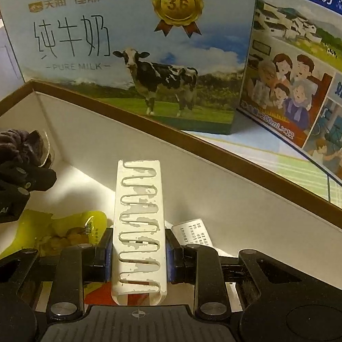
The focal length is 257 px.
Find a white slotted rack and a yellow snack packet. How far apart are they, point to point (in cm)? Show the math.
White slotted rack: at (139, 217), depth ≈ 12.7 cm
Yellow snack packet: at (67, 230), depth ≈ 22.8 cm
Gap in the image plane ≈ 7.3 cm
Depth gap = 22.8 - 12.7 = 10.1 cm
Straight-line distance = sqrt(gap in the image plane^2 + depth gap^2) = sqrt(7.3^2 + 10.1^2) = 12.5 cm
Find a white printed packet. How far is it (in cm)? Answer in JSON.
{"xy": [194, 230], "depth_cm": 19.5}
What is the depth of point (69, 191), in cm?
27.7
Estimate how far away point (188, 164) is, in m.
0.167
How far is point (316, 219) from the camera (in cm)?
12.4
